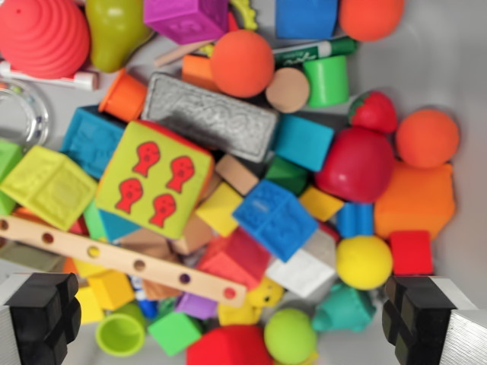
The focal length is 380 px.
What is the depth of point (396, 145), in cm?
41.3
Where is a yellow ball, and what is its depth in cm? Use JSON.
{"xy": [364, 258], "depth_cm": 41.7}
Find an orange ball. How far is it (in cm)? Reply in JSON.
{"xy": [242, 58], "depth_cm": 33.8}
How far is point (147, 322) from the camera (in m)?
0.473
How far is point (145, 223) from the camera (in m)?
0.320
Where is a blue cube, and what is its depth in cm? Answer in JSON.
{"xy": [271, 213], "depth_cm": 36.1}
